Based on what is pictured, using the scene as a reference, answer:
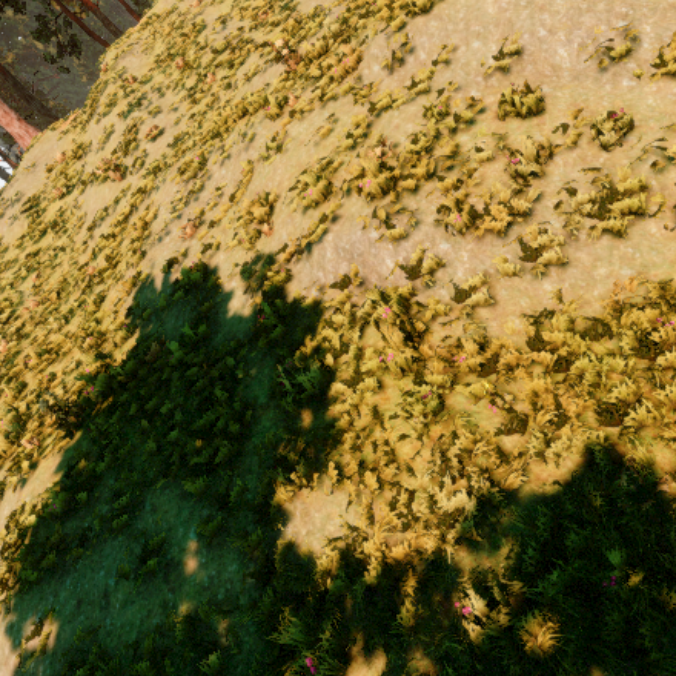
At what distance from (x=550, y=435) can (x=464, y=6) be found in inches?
288

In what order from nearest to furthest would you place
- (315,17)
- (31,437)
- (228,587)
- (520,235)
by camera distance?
1. (228,587)
2. (520,235)
3. (31,437)
4. (315,17)

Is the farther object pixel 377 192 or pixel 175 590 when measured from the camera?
pixel 377 192

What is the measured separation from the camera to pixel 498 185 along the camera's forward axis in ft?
21.6

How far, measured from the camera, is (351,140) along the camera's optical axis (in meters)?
8.21

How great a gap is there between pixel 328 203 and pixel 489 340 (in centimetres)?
367

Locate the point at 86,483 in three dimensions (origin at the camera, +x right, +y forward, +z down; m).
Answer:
(-3.73, 7.59, 2.10)

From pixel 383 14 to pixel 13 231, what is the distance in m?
14.8

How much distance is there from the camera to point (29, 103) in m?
27.3

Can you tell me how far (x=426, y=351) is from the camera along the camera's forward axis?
609 centimetres

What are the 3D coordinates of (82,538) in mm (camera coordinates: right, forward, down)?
(-3551, 7184, 2723)

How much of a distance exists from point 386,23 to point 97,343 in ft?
29.0

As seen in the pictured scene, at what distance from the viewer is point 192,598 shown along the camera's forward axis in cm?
593

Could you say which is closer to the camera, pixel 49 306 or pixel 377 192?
pixel 377 192

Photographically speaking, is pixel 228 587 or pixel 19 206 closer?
pixel 228 587

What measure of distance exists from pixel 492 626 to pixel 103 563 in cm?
505

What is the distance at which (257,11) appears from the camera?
1509 cm

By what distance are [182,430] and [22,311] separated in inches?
365

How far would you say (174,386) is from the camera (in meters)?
8.11

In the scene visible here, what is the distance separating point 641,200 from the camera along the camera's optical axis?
219 inches

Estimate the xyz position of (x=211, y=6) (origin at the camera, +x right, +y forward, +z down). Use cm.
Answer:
(-469, 1687, -1227)

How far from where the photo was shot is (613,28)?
6.48 m

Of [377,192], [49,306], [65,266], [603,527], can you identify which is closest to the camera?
[603,527]
